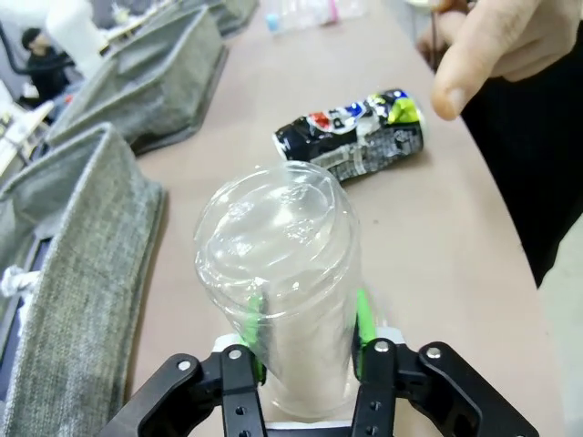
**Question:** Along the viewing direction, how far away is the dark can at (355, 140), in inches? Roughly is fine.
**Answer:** 9 in

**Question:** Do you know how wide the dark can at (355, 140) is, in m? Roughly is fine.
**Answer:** 0.05 m

